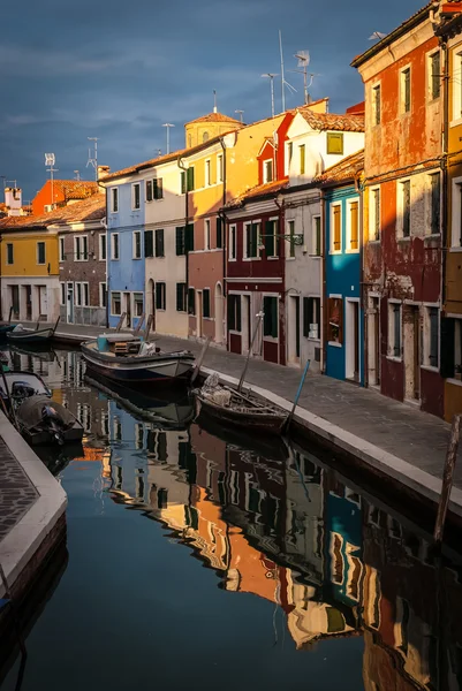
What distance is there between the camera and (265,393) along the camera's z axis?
76.9 ft

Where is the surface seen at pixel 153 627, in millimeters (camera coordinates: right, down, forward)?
(-900, 3283, 10211)

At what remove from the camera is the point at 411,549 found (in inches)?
501

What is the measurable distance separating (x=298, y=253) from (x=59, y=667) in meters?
21.3

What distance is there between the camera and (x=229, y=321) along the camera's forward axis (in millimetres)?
35656

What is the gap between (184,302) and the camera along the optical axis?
138 feet

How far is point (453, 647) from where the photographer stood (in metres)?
9.69

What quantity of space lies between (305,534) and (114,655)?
16.4 feet

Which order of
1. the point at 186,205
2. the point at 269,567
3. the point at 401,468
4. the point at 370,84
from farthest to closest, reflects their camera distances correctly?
the point at 186,205, the point at 370,84, the point at 401,468, the point at 269,567

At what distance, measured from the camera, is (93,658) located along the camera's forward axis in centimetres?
942

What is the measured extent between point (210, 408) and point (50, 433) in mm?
4694

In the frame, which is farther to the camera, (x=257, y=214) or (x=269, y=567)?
(x=257, y=214)

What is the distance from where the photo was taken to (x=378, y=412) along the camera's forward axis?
65.8 feet

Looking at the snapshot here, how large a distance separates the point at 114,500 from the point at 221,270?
72.8 feet

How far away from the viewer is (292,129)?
97.0ft

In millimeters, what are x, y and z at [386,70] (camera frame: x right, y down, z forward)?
(3917, -6920, 22062)

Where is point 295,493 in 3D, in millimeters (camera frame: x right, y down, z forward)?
(1200, 2754, 16297)

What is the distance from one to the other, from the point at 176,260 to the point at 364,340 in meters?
20.6

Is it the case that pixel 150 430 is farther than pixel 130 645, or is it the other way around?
pixel 150 430

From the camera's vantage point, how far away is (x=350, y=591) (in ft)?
37.1

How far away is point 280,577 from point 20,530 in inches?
138

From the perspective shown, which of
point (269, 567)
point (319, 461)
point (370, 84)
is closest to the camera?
point (269, 567)

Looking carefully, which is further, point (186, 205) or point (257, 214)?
point (186, 205)
